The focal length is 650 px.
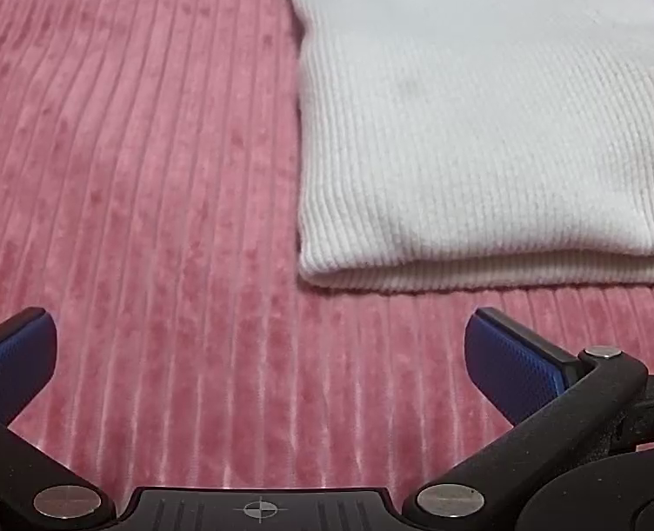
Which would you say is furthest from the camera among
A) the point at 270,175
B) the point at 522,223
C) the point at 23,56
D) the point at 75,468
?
the point at 23,56

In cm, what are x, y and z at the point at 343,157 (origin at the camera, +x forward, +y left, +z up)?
(22.0, -0.6, 3.7)

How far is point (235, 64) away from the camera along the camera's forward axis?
0.333m

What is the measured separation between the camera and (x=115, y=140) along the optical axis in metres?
0.298

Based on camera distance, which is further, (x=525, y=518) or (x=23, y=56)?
(x=23, y=56)

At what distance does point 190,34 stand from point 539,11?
192mm

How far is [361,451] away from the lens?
20.3 cm

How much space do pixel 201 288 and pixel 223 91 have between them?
0.133 metres

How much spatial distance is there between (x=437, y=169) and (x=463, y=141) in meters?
0.016

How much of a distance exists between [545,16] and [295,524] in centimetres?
27.6

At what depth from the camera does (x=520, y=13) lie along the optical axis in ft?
0.912

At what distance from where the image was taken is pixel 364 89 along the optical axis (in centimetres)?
23.4

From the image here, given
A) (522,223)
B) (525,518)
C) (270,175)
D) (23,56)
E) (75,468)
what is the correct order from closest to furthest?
(525,518) → (75,468) → (522,223) → (270,175) → (23,56)

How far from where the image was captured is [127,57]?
0.333m

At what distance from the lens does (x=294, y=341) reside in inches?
8.76

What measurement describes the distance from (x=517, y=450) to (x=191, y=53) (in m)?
0.310

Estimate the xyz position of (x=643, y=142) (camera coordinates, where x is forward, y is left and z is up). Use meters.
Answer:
(0.226, -0.122, 0.042)

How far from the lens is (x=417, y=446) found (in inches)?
8.09

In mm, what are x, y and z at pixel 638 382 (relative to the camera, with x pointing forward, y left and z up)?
(92, -48, -20)

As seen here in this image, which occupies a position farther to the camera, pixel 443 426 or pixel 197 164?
pixel 197 164

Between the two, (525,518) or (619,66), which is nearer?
(525,518)

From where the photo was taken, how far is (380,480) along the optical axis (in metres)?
0.198

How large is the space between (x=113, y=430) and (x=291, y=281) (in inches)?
3.23
